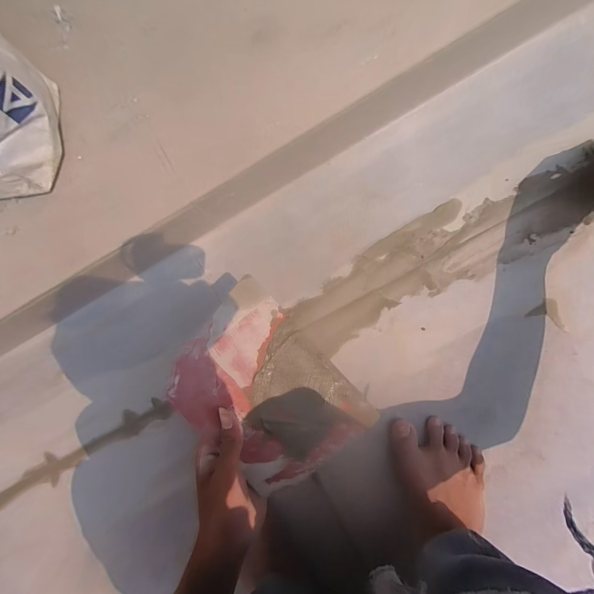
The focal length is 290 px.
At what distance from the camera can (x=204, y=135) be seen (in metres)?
0.335

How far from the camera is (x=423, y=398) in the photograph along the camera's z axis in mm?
406

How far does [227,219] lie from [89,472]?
0.453 m

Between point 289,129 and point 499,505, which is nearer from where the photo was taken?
point 289,129

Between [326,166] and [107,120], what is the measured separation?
27.2cm

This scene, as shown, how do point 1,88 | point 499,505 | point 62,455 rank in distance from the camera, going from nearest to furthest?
point 1,88 < point 499,505 < point 62,455

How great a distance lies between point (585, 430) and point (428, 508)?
0.787 ft

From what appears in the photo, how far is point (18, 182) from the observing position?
0.333 meters

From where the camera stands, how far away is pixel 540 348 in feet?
1.297

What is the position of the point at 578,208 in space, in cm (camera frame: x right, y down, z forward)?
(37.0, -11.7, 38.4)

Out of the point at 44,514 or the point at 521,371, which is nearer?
the point at 521,371

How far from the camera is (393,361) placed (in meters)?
0.413

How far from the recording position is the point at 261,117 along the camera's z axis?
1.080 feet

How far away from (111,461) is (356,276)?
0.477 meters

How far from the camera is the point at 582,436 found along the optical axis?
393 millimetres

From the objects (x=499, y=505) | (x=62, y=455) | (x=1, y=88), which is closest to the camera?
(x=1, y=88)

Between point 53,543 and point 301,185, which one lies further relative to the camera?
point 53,543

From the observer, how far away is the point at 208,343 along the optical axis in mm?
307

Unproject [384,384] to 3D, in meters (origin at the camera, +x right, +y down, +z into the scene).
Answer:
(0.124, 0.124, 0.414)

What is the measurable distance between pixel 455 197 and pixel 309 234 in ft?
0.669

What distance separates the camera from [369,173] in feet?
1.341

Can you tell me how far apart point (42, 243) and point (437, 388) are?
1.774 feet

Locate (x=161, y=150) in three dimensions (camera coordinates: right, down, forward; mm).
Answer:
(-157, -169, 338)
